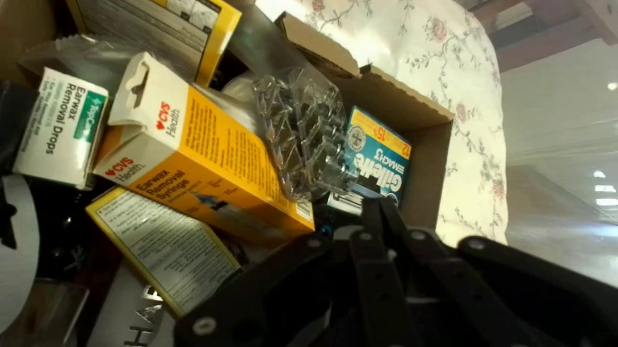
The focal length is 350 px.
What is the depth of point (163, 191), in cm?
17.9
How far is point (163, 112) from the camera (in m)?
0.158
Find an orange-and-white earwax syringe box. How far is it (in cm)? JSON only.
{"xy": [181, 153], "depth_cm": 15.9}
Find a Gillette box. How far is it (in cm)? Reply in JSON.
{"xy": [380, 148], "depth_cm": 29.3}
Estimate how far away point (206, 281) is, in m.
0.205
